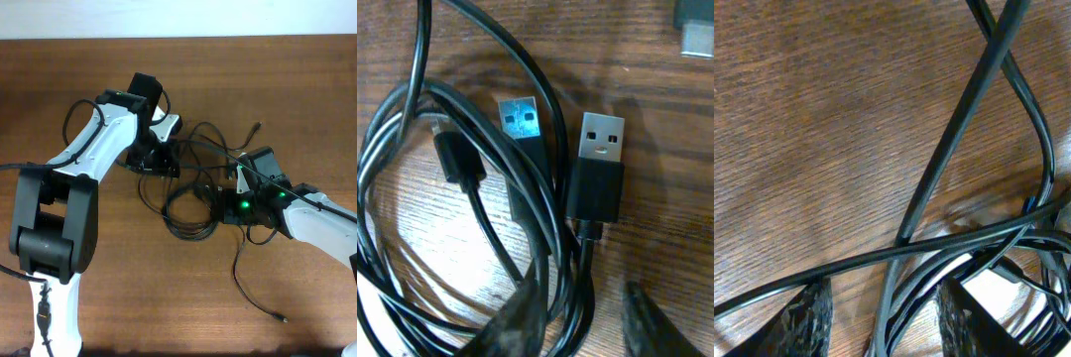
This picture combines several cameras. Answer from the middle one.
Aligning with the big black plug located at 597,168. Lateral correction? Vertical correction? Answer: Translate 0.4 cm right and 3.7 cm up.
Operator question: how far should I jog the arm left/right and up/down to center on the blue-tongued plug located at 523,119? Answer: I'd say 1.8 cm left and 4.7 cm up.
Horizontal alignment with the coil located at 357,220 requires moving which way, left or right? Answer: The coil located at 357,220? left.
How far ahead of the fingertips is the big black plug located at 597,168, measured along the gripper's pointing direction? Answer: 1.0 cm forward.
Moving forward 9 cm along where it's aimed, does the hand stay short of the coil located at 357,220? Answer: No.
